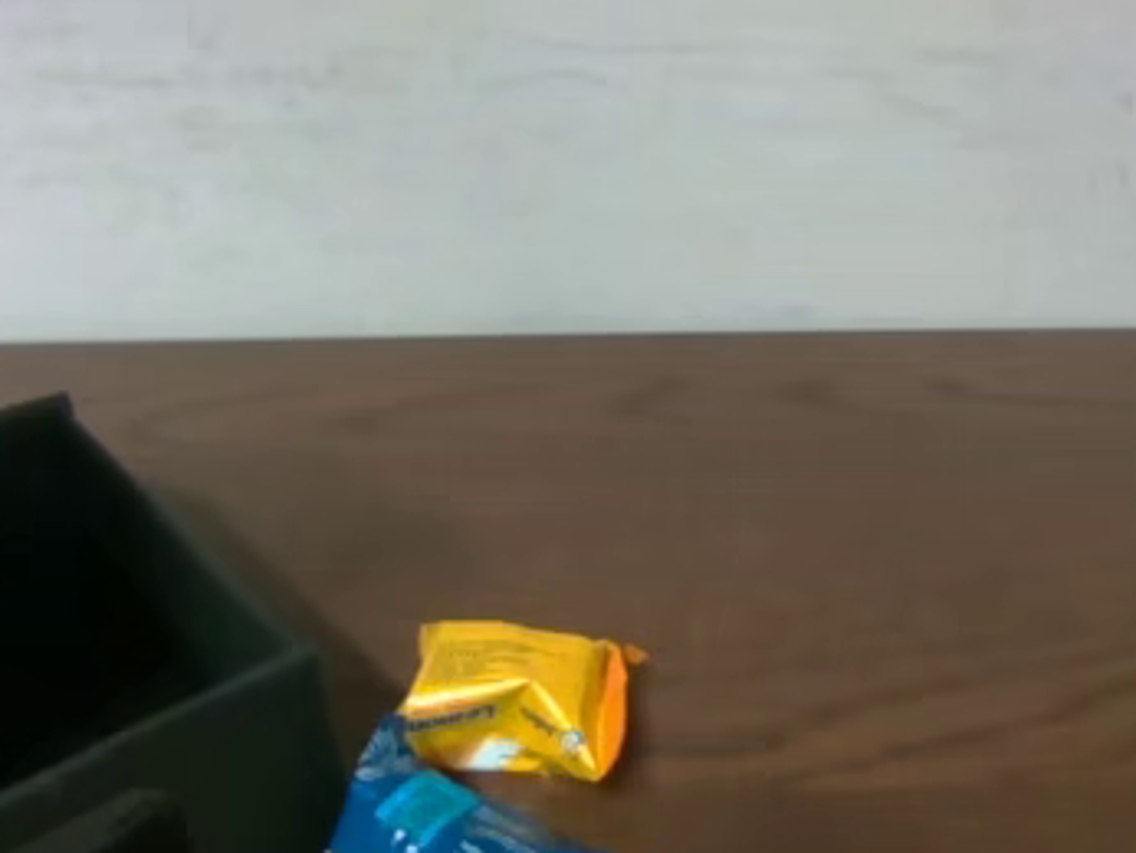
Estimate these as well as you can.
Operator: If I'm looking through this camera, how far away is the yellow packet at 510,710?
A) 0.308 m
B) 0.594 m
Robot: A)
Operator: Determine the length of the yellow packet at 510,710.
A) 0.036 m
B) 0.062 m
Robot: B)
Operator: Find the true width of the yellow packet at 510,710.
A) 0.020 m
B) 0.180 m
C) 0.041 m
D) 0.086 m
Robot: C)
